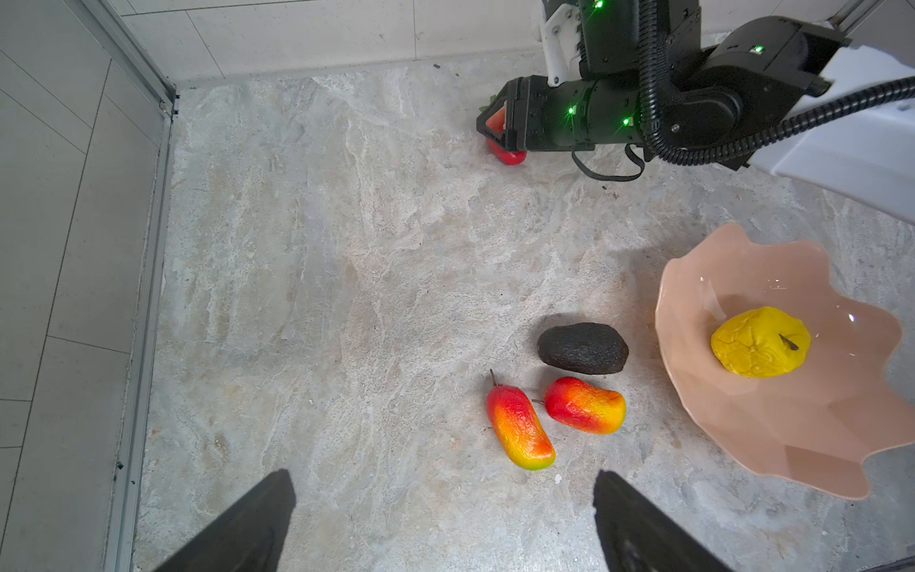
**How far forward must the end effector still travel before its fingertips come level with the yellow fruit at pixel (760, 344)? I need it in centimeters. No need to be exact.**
About 21 centimeters along the axis.

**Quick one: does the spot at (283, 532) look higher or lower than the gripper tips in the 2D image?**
The spot at (283, 532) is lower in the 2D image.

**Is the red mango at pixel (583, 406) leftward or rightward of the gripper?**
The answer is right.

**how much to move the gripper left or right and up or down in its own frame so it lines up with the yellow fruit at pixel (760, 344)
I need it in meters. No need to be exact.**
Move 0.33 meters right and 0.10 meters down.

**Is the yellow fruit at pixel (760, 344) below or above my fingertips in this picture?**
In the picture, the yellow fruit at pixel (760, 344) is above the fingertips.

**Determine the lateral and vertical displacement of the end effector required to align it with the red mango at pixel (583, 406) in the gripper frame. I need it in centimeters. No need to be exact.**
Shift 14 centimeters right and 15 centimeters down.

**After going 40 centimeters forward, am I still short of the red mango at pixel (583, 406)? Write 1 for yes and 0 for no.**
0

